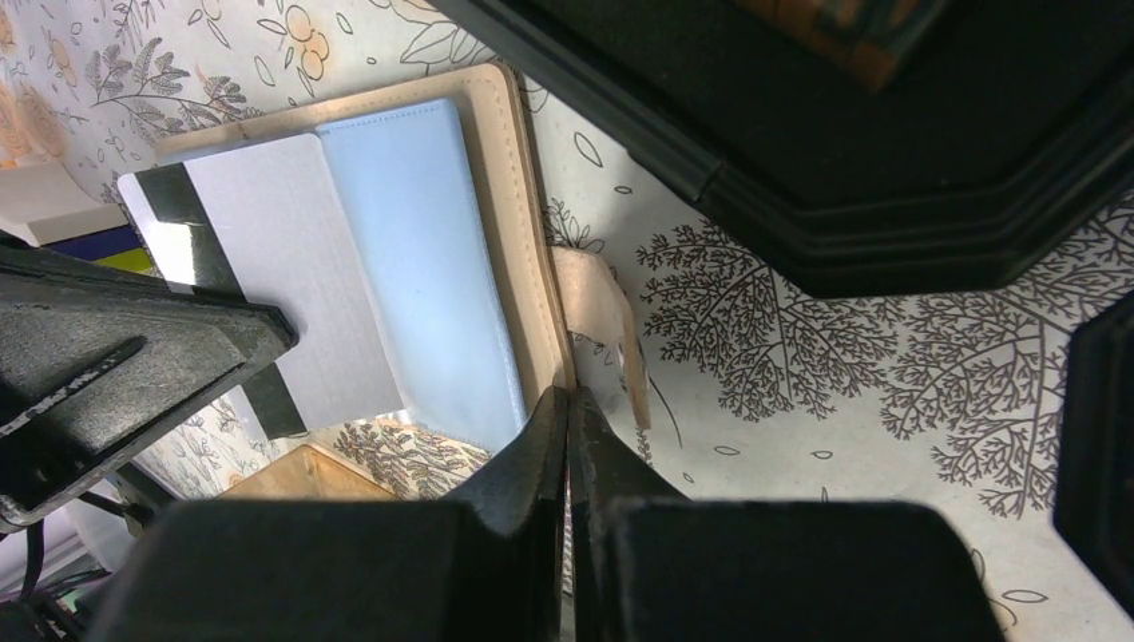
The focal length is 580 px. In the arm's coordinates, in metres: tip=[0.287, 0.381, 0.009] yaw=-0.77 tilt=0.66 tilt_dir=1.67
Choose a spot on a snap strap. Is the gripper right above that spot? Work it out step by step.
Snap strap: pixel (602, 314)
Going straight down, the gripper lands at: (577, 391)
Gap right in the picture ~ 0.008 m
Gap up in the picture ~ 0.025 m
Picture right, in the arm's axes = (cos(yaw), sin(yaw)) = (cos(-0.77), sin(-0.77)) = (0.718, -0.696)
Picture up, in the arm's axes = (-sin(yaw), cos(yaw)) = (0.696, 0.718)
Move = gap right * picture right + gap up * picture up = 0.008 * (0.718, -0.696) + 0.025 * (0.696, 0.718) = (0.023, 0.012) m
Target = tip + move = (0.287, 0.381) + (0.023, 0.012) = (0.310, 0.393) m
Length of the move = sqrt(0.023**2 + 0.012**2) = 0.026 m
Lined up (within 0.02 m)? 0.026 >= 0.02, so no
